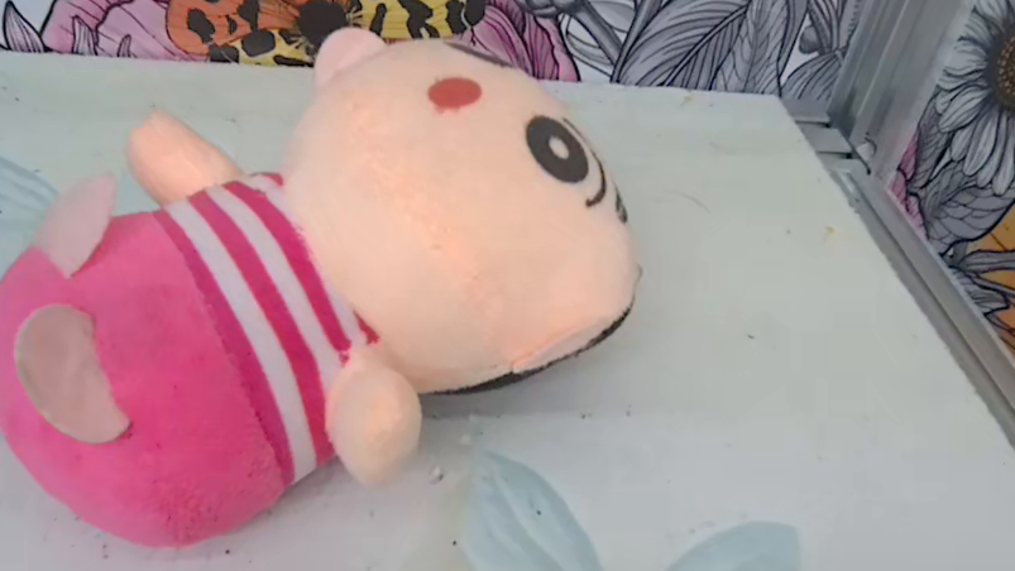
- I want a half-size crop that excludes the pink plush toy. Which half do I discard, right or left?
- Left
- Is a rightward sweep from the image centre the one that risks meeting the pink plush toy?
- No
